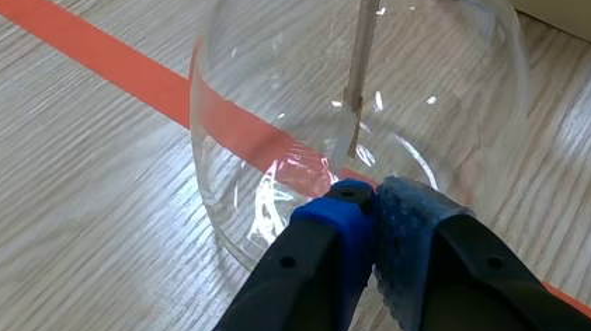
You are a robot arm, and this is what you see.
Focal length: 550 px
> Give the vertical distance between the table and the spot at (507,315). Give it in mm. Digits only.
94
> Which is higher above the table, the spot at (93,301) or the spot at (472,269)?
spot at (472,269)
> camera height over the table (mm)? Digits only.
168
